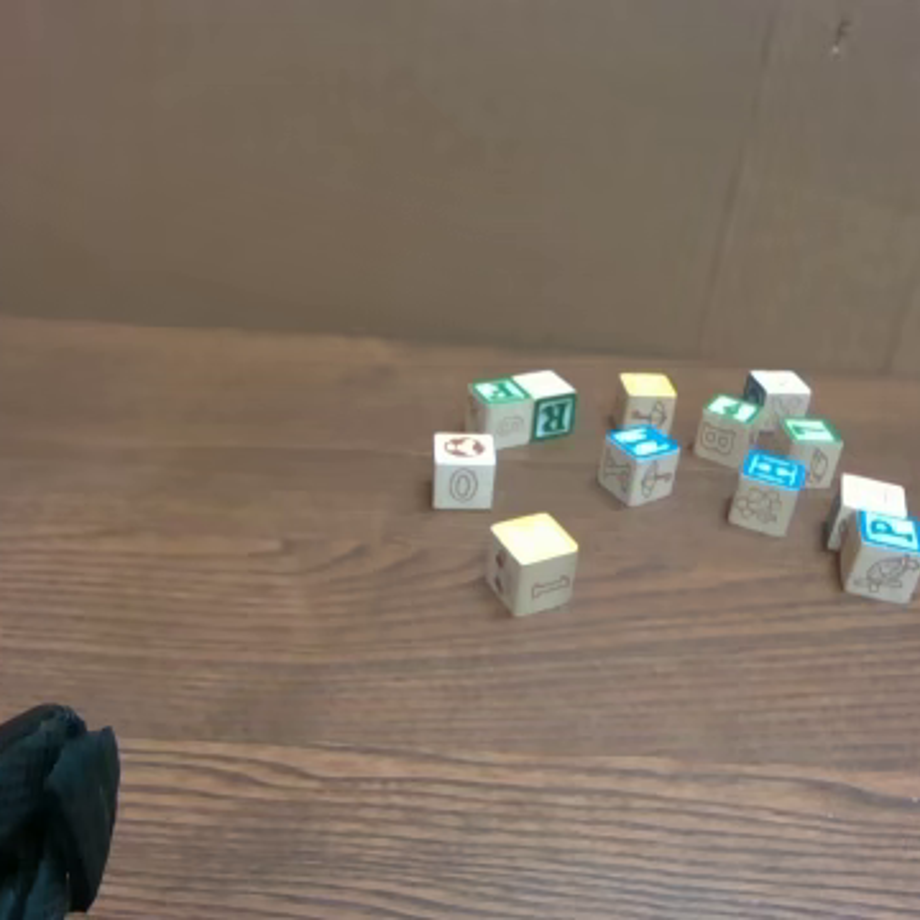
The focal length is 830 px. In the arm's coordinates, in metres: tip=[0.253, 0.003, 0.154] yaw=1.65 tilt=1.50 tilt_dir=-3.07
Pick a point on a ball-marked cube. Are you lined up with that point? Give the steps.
Ball-marked cube: pixel (888, 545)
Spot straight below the gripper: below the image
Offset right in the image ≈ 0.191 m
Offset up in the image ≈ 0.240 m
Image right, in the arm's axes = (cos(yaw), sin(yaw)) = (cos(1.65), sin(1.65)) = (-0.079, 0.997)
Image up, in the arm's axes = (-sin(yaw), cos(yaw)) = (-0.997, -0.079)
Move = offset right * image right + offset up * image up = 0.191 * (-0.079, 0.997) + 0.240 * (-0.997, -0.079) = (-0.254, 0.171) m
New position = tip + move = (0.253, 0.003) + (-0.254, 0.171) = (-0.001, 0.174) m
Length of the move = sqrt((-0.254)^2 + 0.171^2) = 0.306 m
Lined up (within 0.02 m)? 0.306 >= 0.02, so no
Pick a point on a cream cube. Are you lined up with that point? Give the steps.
Cream cube: pixel (535, 550)
Spot straight below the gripper: below the image
Offset right in the image ≈ 0.028 m
Offset up in the image ≈ 0.218 m
Image right, in the arm's axes = (cos(yaw), sin(yaw)) = (cos(1.65), sin(1.65)) = (-0.079, 0.997)
Image up, in the arm's axes = (-sin(yaw), cos(yaw)) = (-0.997, -0.079)
Move = offset right * image right + offset up * image up = 0.028 * (-0.079, 0.997) + 0.218 * (-0.997, -0.079) = (-0.220, 0.011) m
New position = tip + move = (0.253, 0.003) + (-0.220, 0.011) = (0.033, 0.014) m
Length of the move = sqrt((-0.220)^2 + 0.011^2) = 0.220 m
Lined up (within 0.02 m)? 0.220 >= 0.02, so no
